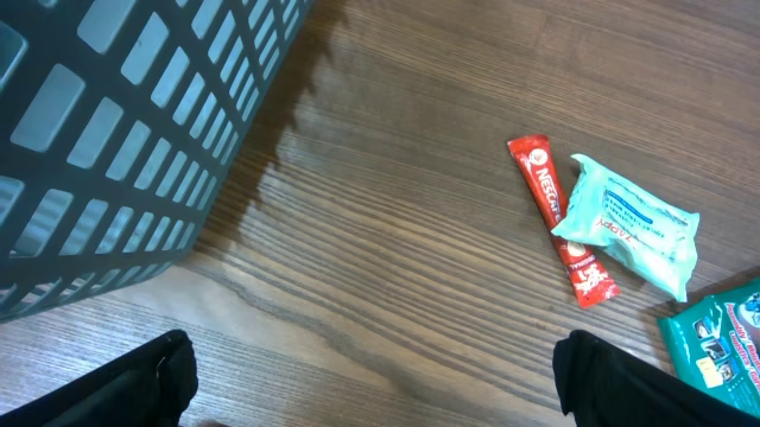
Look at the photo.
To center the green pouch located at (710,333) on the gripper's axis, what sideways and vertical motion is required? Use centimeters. right: 27.0cm and down: 15.3cm
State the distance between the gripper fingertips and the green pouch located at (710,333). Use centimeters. 35.3cm
